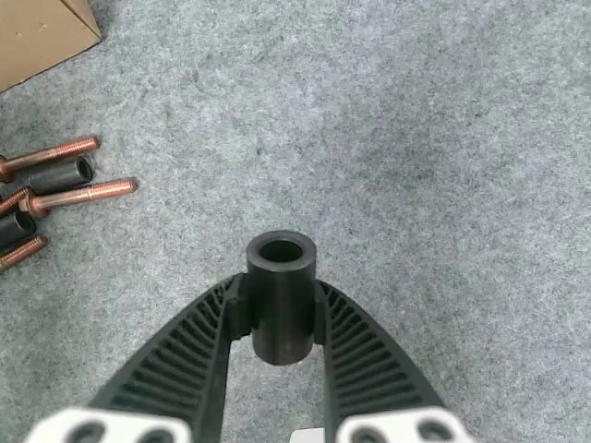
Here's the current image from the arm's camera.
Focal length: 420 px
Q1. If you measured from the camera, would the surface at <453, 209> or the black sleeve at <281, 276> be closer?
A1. The black sleeve at <281, 276>

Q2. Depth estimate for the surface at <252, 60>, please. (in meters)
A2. Approximately 0.290 meters

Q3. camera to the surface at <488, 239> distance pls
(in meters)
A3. Approximately 0.260 meters

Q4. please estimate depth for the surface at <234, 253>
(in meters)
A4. Approximately 0.273 meters

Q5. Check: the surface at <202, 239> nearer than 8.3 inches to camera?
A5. No

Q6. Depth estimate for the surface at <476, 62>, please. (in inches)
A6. Approximately 10.9 inches

